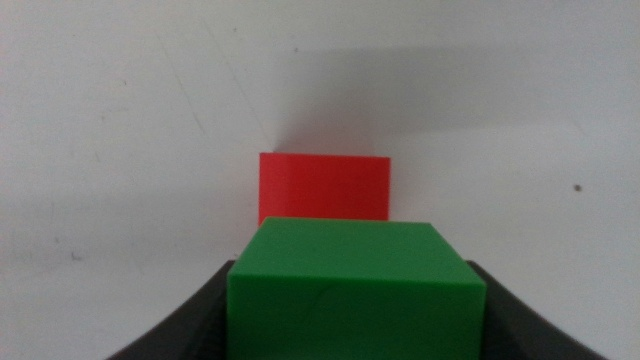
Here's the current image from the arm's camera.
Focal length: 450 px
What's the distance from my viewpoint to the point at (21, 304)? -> 223mm.
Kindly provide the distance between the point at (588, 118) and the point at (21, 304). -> 290mm.
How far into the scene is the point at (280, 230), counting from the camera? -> 131mm.
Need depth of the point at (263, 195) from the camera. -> 186mm.
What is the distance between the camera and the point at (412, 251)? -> 115mm.
